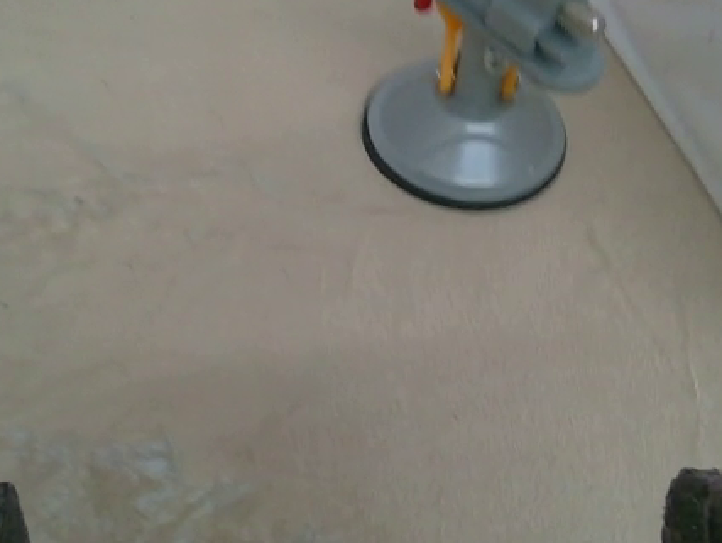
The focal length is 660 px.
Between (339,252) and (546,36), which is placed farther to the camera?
(339,252)

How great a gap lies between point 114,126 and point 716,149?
21.6 centimetres

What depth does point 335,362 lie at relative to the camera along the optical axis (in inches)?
7.65

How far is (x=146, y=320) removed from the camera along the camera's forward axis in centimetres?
19.7

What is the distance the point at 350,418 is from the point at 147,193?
10.5 cm

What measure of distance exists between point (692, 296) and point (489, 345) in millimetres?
71

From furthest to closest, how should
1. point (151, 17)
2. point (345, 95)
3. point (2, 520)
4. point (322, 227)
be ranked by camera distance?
1. point (151, 17)
2. point (345, 95)
3. point (322, 227)
4. point (2, 520)

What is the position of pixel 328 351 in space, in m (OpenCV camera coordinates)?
(-0.010, 0.024, 0.196)

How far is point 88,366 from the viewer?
7.41 inches

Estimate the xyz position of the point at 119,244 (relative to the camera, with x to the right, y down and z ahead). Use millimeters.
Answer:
(-79, -9, 211)

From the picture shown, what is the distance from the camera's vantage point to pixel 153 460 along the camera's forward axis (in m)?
0.175

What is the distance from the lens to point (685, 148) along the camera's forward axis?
24.9 centimetres

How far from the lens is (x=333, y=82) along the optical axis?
0.260 m

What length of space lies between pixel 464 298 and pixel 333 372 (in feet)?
0.159

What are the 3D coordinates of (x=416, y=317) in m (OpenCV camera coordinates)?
(0.017, 0.014, 0.204)

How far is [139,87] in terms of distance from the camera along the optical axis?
252mm

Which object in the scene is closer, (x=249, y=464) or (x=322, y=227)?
(x=249, y=464)

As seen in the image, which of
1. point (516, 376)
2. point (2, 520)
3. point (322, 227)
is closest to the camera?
point (2, 520)

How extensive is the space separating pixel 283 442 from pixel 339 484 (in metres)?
0.019

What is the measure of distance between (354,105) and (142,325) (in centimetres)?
11.7

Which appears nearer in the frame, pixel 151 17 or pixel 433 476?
pixel 433 476

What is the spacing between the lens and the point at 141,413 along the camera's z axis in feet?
0.596

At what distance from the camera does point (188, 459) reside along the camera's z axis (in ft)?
0.577
